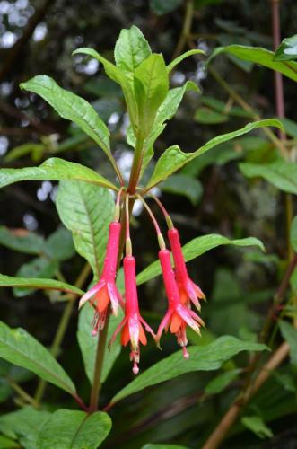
Before I go further, how long is the red flower tube at 132,315 (cm)? No need to be exact. Format: JSON

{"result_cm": 5}

Estimate how far from the lens the red flower tube at 132,315 is. Answer in cm. No need to be exact. Format: JSON

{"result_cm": 39}

What's the distance to the plant stem at 105,330 from the camera position (cm)? No need to be exact. Format: JSON

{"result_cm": 43}

